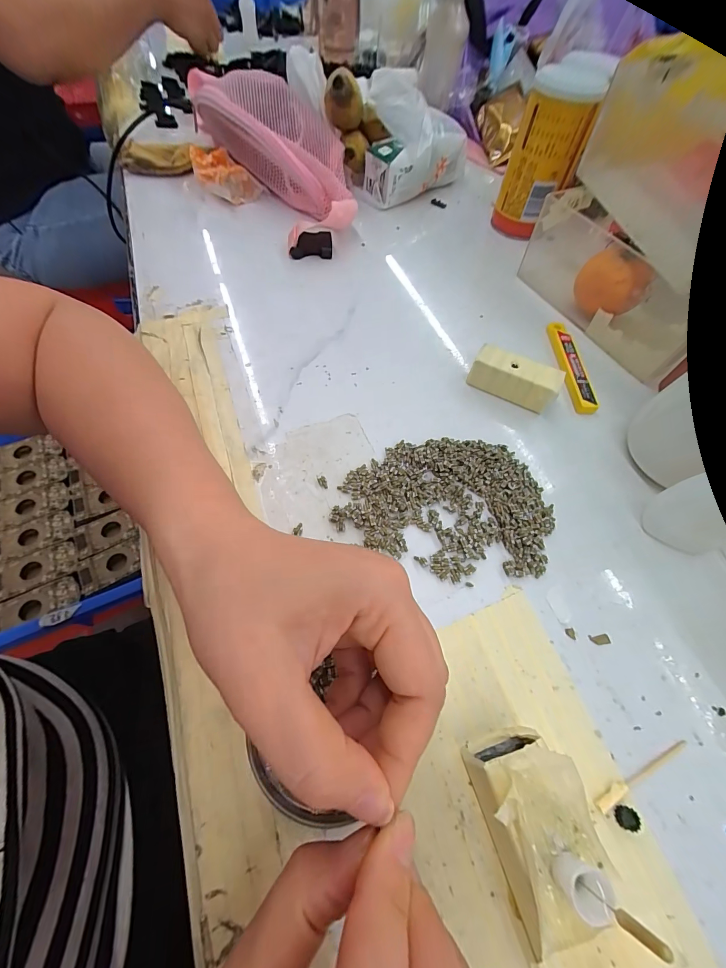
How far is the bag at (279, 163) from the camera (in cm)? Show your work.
Endpoints: (227, 73), (342, 230)
Real span ≈ 22.4 cm
Apparent span = √((342 − 227)² + (230 − 73)²) = 195 px
Focal length ≈ 360 px
Depth = focal length × real span ÷ apparent span = 360 × 22.4 ÷ 195 = 41.4 cm
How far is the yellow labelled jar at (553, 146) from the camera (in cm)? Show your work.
Endpoints: (581, 53), (514, 237)
Real span ≈ 20.3 cm
Apparent span = √((581 − 514)² + (237 − 53)²) = 196 px
Depth = focal length × real span ÷ apparent span = 360 × 20.3 ÷ 196 = 37.3 cm
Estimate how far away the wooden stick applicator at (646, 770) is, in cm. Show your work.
Endpoints: (598, 809), (679, 740)
Real span ≈ 5.2 cm
Apparent span = √((679 − 598)² + (809 − 740)²) = 106 px
Depth = focal length × real span ÷ apparent span = 360 × 5.2 ÷ 106 = 17.7 cm
